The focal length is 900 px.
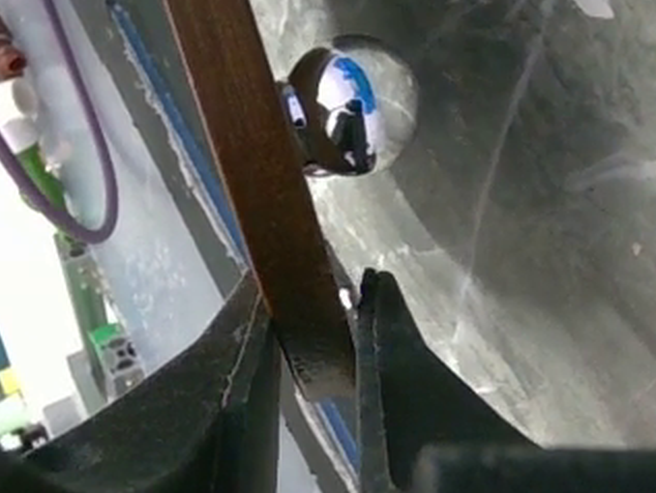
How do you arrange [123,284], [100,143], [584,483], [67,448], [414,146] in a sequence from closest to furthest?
[584,483]
[67,448]
[414,146]
[100,143]
[123,284]

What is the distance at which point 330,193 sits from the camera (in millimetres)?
242

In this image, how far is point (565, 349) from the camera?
6.43 inches

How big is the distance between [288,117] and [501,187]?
63mm

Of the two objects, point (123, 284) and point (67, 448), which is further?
point (123, 284)

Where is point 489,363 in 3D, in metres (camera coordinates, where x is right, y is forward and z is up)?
(0.034, 0.192, -0.025)

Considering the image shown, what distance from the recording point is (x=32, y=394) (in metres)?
2.65

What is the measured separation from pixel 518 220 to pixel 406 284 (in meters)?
0.06

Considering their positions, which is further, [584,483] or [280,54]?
[280,54]

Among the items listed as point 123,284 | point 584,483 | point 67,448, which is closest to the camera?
point 584,483

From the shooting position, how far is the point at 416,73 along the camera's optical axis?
17.5 centimetres

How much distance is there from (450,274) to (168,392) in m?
0.11

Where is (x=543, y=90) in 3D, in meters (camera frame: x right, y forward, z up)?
(0.034, 0.141, 0.025)

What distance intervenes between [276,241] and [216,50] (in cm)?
2.5

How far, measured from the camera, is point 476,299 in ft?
0.61

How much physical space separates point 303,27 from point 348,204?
1.83 inches

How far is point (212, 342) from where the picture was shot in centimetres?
10.9

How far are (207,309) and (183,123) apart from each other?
4.33 inches

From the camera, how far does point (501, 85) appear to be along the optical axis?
151mm

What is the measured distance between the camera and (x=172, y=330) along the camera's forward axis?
55.3 cm

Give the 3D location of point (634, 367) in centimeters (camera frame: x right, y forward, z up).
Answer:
(5.0, 14.6, -2.0)

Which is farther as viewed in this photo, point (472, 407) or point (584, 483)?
point (472, 407)

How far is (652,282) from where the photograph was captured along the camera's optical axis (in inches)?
5.25
